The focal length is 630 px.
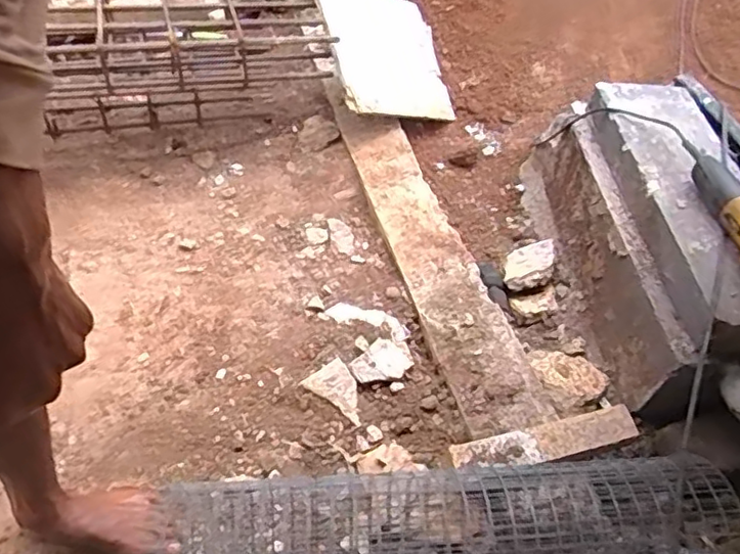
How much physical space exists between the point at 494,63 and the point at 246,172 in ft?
2.553

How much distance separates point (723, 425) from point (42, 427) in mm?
991

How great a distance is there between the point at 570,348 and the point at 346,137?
0.678 meters

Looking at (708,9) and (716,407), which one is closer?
(716,407)

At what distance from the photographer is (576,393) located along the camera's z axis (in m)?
1.073

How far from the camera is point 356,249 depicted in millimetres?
1253

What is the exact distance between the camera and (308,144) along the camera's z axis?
1.445 meters

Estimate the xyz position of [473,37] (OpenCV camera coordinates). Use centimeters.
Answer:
(29.0, -67.2, 175.5)

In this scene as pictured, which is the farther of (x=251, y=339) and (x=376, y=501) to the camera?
(x=251, y=339)

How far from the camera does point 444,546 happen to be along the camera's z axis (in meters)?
0.871

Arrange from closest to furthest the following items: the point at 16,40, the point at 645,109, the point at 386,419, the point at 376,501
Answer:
1. the point at 16,40
2. the point at 376,501
3. the point at 386,419
4. the point at 645,109

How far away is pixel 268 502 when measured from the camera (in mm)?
942

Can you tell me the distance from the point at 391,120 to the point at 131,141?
0.588 metres

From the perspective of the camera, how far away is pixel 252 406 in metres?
1.041

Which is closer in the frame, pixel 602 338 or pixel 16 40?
pixel 16 40

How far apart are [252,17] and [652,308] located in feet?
4.427

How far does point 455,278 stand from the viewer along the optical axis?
117.8 cm

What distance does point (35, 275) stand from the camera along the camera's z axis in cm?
33.2

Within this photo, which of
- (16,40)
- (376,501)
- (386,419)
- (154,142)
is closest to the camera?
(16,40)

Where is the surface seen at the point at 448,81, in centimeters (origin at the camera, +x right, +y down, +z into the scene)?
(21.3, -52.8, 169.2)

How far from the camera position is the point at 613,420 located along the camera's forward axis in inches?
38.35

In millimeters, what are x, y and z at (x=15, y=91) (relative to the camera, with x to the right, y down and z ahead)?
(-172, -90, 319)

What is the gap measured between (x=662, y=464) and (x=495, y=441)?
0.236 meters
